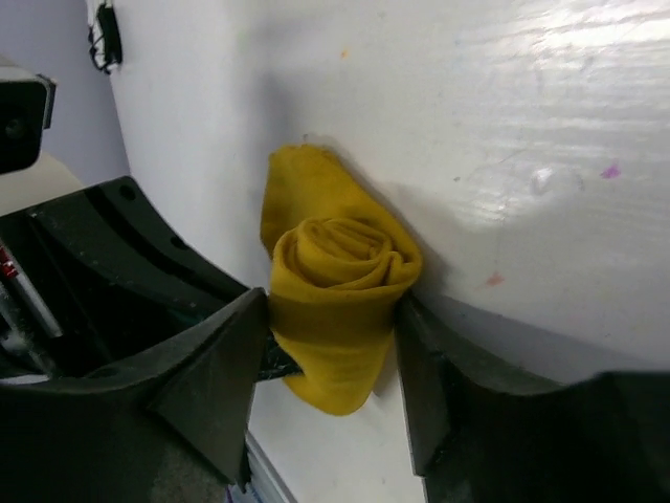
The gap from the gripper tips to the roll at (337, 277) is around 0.017 meters.
